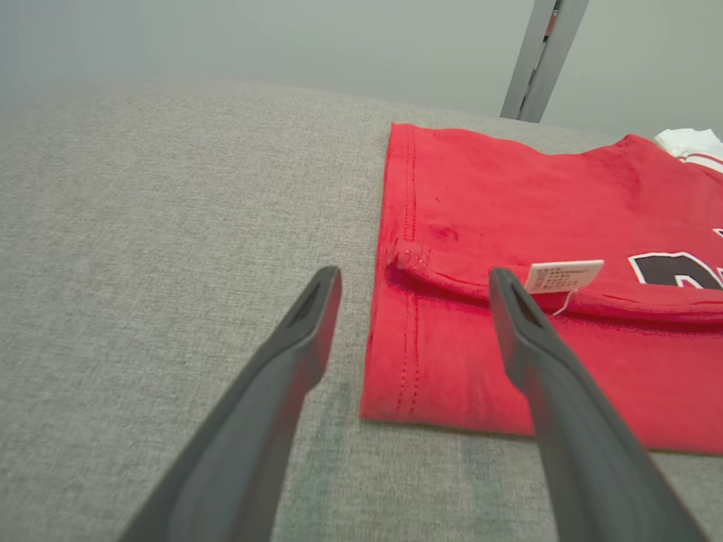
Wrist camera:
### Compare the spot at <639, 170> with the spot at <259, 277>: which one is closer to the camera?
the spot at <259, 277>

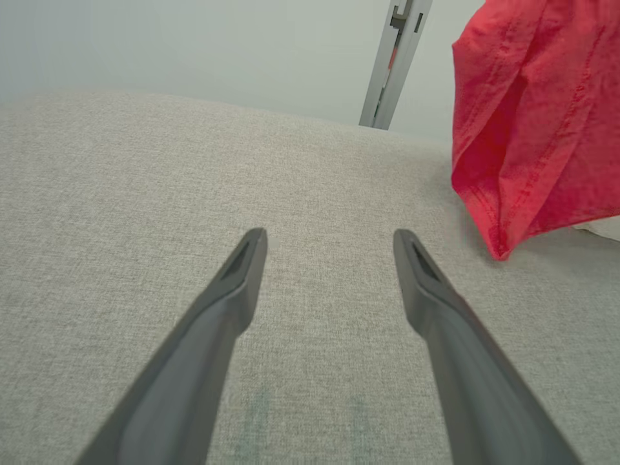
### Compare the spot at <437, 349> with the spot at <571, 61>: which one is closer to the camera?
the spot at <437, 349>

